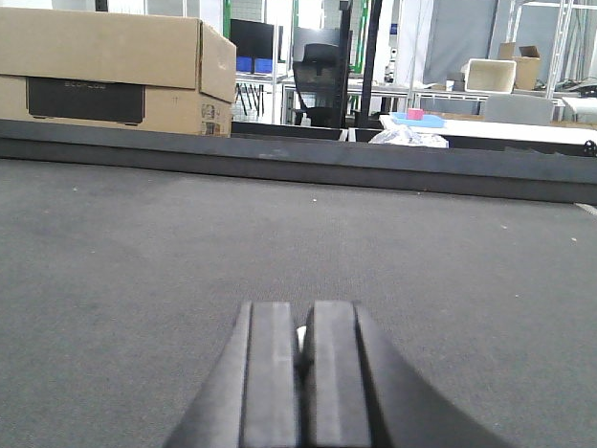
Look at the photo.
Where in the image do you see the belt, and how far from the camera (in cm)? column 282, row 232, 66.0 cm
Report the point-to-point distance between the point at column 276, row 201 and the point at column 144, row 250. 26.7 cm
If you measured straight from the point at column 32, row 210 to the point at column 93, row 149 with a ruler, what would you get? 31.1 cm
